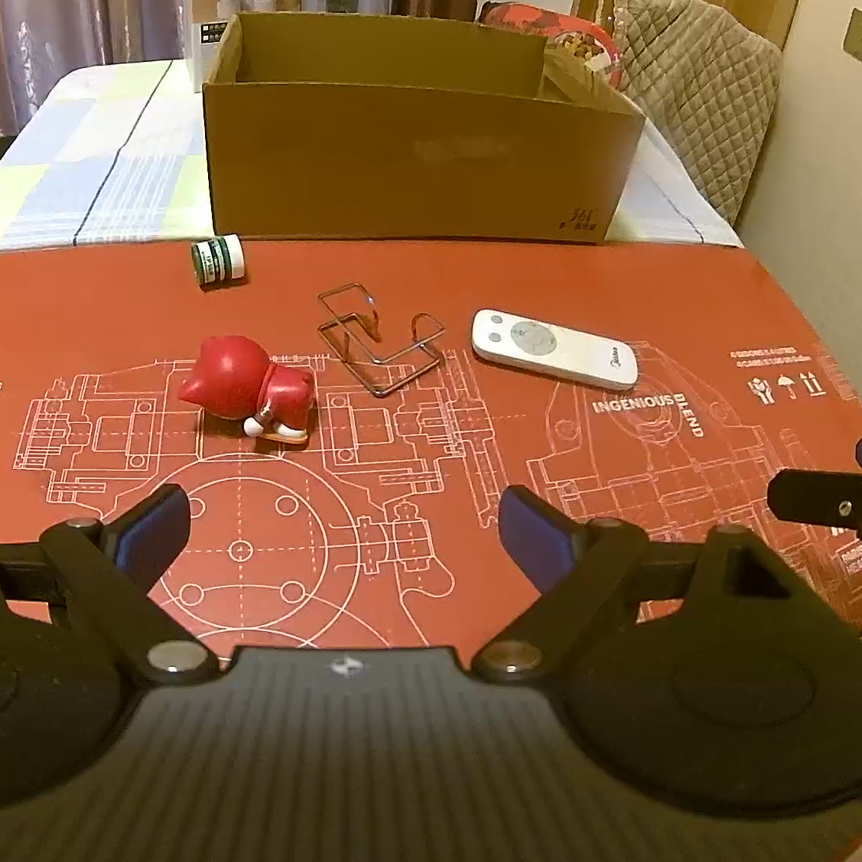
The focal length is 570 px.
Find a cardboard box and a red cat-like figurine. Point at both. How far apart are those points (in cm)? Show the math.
Cardboard box: at (341, 125), depth ≈ 36.8 cm
Red cat-like figurine: at (235, 380), depth ≈ 28.8 cm
Gap in the image plane ≈ 17.8 cm
Depth gap = 36.8 - 28.8 = 8.0 cm
Straight-line distance = √(gap in the image plane² + depth gap²) = √(17.8² + 8.0²) = 19.5 cm
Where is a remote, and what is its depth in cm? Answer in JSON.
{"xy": [506, 339], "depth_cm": 35.4}
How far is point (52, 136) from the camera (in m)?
0.546
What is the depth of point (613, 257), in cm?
45.5
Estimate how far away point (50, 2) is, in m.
1.208
